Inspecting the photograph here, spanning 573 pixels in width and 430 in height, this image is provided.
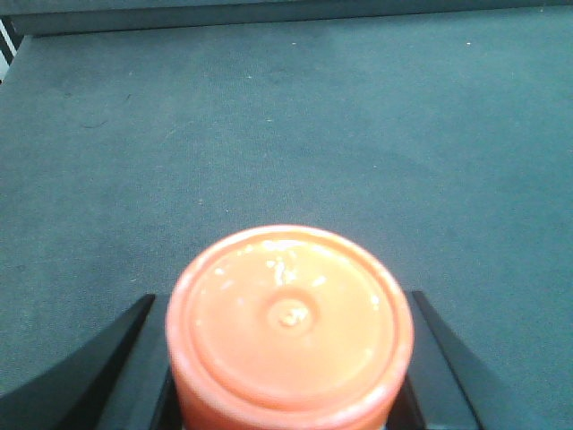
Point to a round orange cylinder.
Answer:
(288, 336)

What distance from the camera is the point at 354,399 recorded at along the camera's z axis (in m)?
0.075

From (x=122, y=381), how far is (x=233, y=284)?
27 mm

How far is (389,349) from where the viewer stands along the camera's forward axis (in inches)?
3.22

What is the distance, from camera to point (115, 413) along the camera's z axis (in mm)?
78

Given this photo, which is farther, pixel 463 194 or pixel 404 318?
pixel 463 194

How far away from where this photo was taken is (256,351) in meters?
0.082

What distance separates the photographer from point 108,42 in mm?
831

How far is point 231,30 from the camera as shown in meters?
0.849

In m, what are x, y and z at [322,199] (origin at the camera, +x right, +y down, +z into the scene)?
(0.058, 0.003, 0.565)

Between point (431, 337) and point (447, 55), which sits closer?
point (431, 337)

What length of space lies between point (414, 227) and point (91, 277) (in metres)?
0.373

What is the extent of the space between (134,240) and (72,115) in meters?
0.286

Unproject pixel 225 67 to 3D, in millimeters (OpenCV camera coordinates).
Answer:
(-90, -222, 768)

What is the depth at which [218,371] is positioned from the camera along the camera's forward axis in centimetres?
7.9

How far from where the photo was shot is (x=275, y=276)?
95 millimetres

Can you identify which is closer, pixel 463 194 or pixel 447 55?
pixel 463 194

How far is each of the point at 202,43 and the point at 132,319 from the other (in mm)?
793
